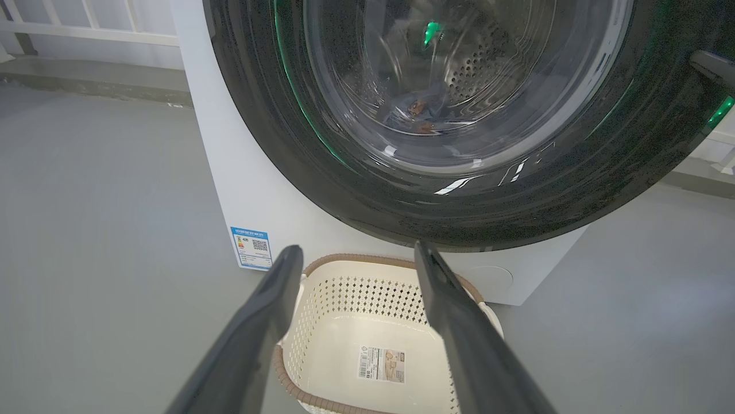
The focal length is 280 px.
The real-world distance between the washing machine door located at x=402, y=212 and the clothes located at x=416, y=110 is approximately 13.7 cm.
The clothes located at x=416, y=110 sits 36.9 cm from the camera.
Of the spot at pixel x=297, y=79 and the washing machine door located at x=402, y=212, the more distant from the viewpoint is the washing machine door located at x=402, y=212.
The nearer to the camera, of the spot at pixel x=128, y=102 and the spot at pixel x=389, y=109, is the spot at pixel x=389, y=109.
